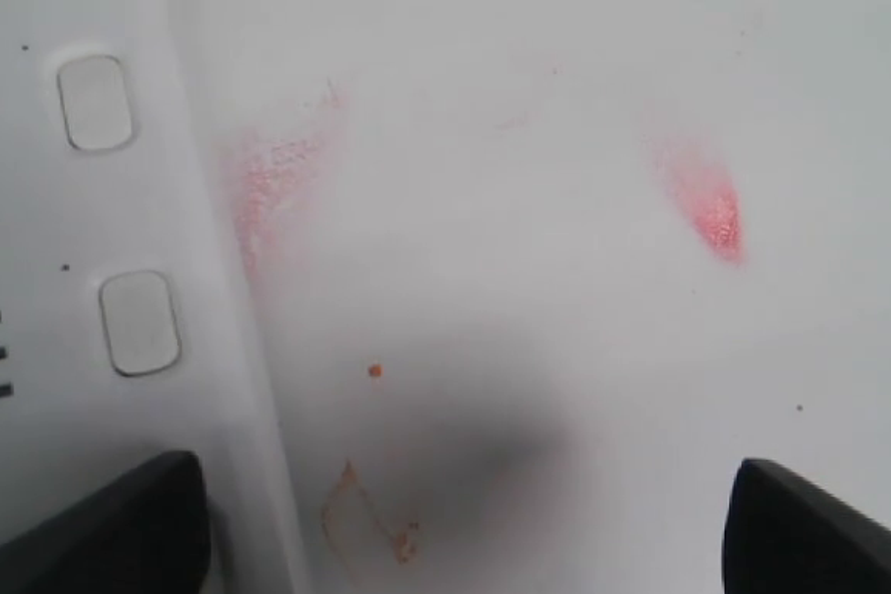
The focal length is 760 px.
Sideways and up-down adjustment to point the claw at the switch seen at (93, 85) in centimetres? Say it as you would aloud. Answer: seven centimetres to the left, seven centimetres up
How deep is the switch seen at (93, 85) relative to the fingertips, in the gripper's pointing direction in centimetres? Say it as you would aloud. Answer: four centimetres
